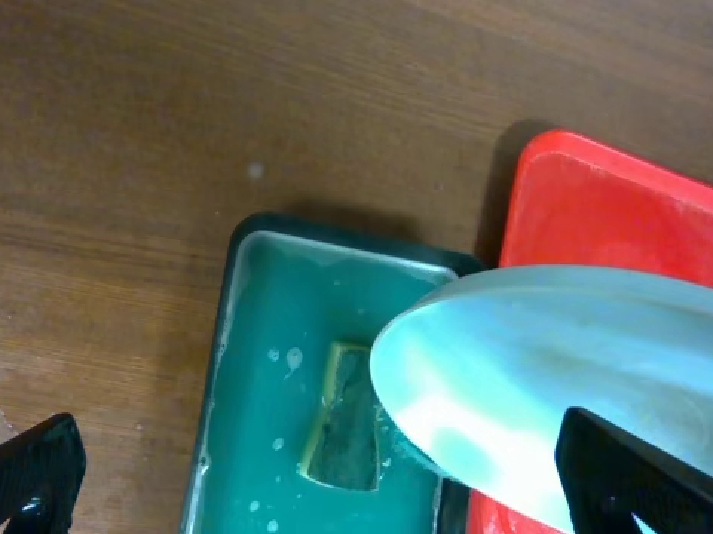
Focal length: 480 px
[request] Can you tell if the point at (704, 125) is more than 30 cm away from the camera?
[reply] yes
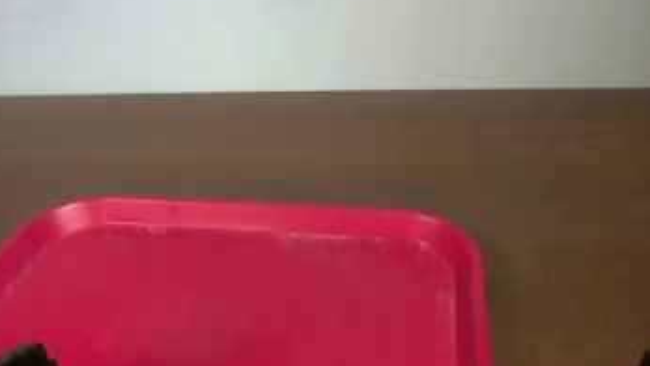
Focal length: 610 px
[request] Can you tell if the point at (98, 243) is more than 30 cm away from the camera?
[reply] yes
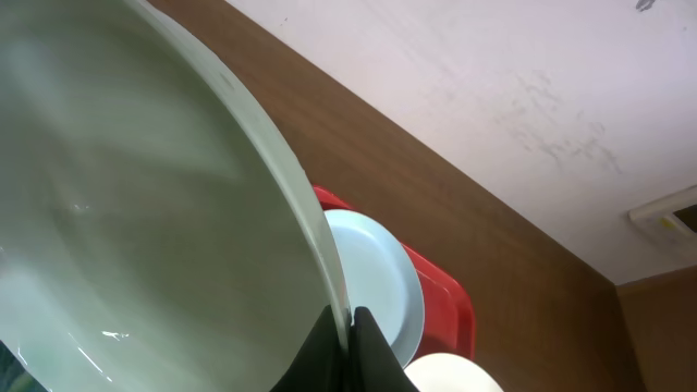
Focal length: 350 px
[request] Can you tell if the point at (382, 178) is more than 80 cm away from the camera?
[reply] no
